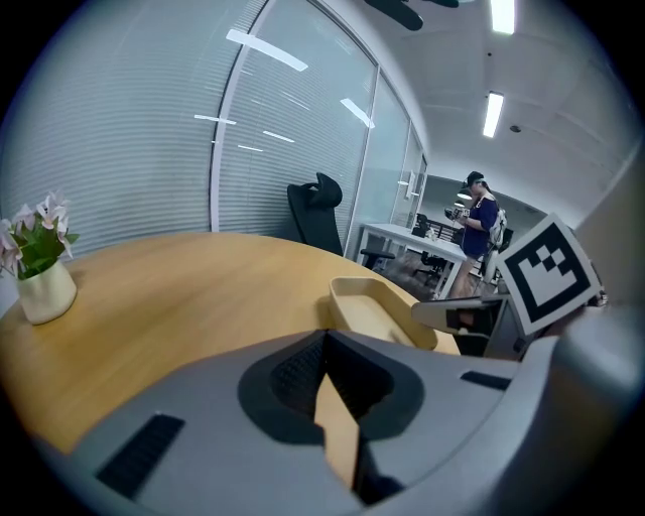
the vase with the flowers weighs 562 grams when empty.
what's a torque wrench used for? it's used to tighten bolts or nuts to a specific torque.
Is point [368, 159] farther from the camera than the container at [378, 302]? (yes/no) Yes.
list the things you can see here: a wooden table, a beige tray, a vase of flowers, a black and white marker, black chairs, a white desk, glass panels with blinds, ceiling lights and a person.
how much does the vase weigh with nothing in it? it weighs 562 grams when empty.
Check whether the distance from the camera to point [221, 259] exceeds 0.1 m. (yes/no) Yes.
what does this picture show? it's a wide fisheye view from a gripper over a wooden table in an office-like room, with a tray and a flower vase on the table and a person standing in the background.
Say the depth of point [344, 252]. Point [344, 252] sits 1.439 m from the camera.
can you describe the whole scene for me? a grey gripper with dark fingers fills the bottom of a fisheye view, above a curved wooden table holding a beige tray and a pale vase of pinkish-white flowers. behind the table is a long wall of glass panels with blinds, and a black chair stands in front of it. on the right there's a square black and white marker, and farther back a person in dark clothes and a cap stands by a white desk under bright ceiling lights.
